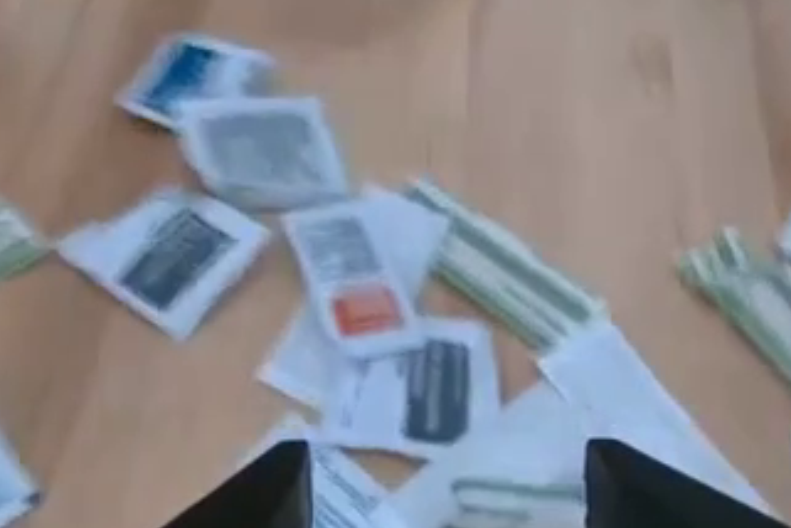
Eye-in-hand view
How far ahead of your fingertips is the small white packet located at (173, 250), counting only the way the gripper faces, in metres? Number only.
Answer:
0.16
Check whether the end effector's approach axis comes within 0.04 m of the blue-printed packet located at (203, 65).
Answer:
no
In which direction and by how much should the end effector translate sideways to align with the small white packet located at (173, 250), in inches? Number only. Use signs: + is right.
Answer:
-3
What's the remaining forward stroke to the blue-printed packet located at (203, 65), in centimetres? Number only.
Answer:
23
